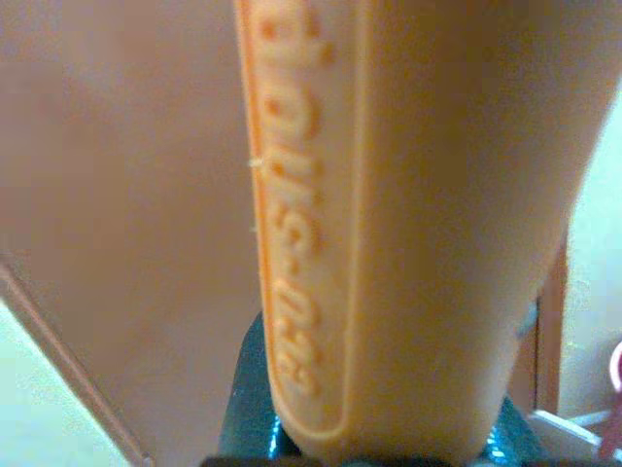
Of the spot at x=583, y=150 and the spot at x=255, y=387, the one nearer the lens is the spot at x=583, y=150.
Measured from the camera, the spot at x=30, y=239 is 55 cm away.
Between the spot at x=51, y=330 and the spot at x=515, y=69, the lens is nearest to the spot at x=515, y=69.
